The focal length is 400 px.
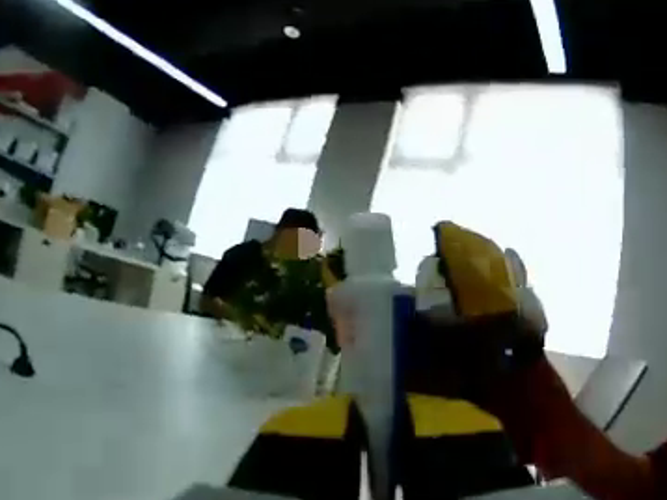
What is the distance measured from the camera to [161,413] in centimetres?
48.3

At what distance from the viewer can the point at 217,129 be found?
184.11 inches

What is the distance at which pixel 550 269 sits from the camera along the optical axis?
2.20 m

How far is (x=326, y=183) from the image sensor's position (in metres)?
3.39

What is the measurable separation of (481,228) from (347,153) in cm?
139.5

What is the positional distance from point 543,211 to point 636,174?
71.4cm

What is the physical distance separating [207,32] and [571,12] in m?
3.36

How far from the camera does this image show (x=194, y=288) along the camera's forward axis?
2072 millimetres

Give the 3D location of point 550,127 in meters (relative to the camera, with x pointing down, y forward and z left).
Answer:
(-0.868, 2.386, -1.543)

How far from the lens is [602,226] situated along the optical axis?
2.04m

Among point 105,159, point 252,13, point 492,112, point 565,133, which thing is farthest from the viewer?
point 105,159

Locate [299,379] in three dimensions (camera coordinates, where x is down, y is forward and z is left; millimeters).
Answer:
(265, 769, 75)

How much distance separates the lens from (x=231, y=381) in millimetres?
746

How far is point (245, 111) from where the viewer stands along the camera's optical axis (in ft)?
14.65

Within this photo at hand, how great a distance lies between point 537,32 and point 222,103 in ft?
11.30

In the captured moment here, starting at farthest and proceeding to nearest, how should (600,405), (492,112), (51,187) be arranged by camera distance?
1. (51,187)
2. (492,112)
3. (600,405)

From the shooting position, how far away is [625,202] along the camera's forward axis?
1.95 m

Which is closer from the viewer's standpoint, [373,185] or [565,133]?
[565,133]

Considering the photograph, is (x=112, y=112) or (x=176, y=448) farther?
(x=112, y=112)

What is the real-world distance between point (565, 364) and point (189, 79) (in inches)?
168.20

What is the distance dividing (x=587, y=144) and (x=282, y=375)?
252.3cm

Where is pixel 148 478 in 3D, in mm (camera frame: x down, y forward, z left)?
(229, 312, 193)

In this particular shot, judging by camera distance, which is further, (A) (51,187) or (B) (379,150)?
(A) (51,187)
